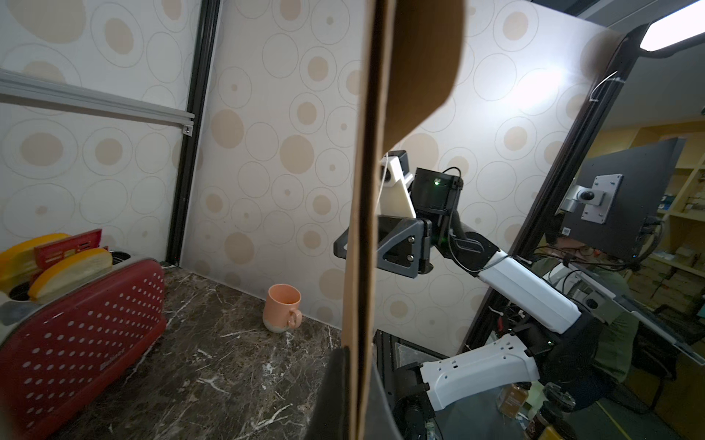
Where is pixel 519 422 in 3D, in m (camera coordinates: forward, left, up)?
(0.649, -0.450, -0.502)

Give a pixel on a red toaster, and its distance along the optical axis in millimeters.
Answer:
(76, 312), 341 millimeters

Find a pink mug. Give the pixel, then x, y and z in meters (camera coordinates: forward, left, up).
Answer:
(281, 308), at (0.635, 0.174, -0.215)

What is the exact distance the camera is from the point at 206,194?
79.6 centimetres

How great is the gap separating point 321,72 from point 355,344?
2.432 ft

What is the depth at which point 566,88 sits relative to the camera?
62.2cm

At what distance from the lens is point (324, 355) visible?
0.649m

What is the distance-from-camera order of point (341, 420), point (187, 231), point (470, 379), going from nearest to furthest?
1. point (341, 420)
2. point (470, 379)
3. point (187, 231)

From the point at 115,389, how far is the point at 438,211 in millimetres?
620

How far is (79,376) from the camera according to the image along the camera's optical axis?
14.52 inches

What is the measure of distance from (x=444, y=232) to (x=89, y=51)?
0.719 meters

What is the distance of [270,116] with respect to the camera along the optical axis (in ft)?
2.368

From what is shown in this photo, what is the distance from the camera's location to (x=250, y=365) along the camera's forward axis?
55.6 centimetres

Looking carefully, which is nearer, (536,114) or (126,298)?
(126,298)

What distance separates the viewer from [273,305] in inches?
25.16

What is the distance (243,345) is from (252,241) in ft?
1.023

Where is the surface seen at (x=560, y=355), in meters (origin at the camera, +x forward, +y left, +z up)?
(0.419, -0.360, -0.217)

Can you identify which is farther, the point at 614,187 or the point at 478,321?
the point at 478,321

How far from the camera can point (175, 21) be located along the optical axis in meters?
0.607
